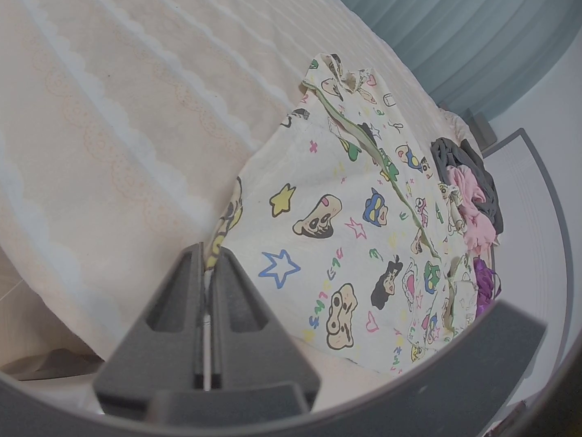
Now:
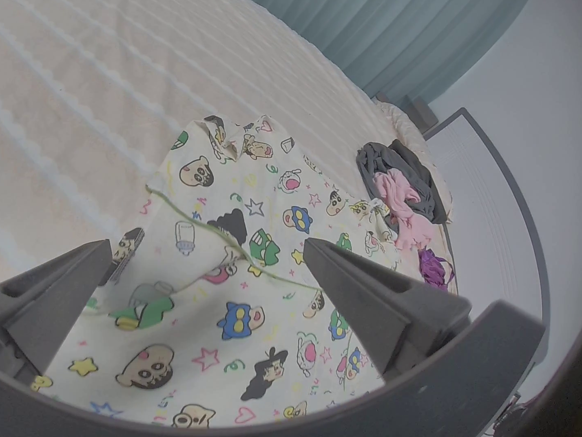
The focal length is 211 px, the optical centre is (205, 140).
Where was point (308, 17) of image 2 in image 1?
[379, 12]
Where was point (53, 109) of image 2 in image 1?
[171, 19]
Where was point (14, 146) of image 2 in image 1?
[132, 36]
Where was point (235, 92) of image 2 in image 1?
[330, 53]
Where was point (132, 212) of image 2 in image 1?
[261, 122]
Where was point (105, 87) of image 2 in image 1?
[220, 16]
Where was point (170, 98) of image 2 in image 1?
[279, 40]
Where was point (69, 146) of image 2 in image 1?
[193, 50]
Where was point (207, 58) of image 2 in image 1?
[301, 20]
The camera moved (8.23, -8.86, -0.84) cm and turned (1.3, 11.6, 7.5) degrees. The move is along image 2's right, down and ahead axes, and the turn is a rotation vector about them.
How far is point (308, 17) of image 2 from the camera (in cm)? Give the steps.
In image 1: (379, 12)
Lens distortion: too large to triangulate
Estimated depth ≈ 121.1 cm
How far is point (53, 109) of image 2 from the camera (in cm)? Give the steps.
In image 1: (171, 19)
Lens distortion: too large to triangulate
Estimated depth ≈ 21.9 cm
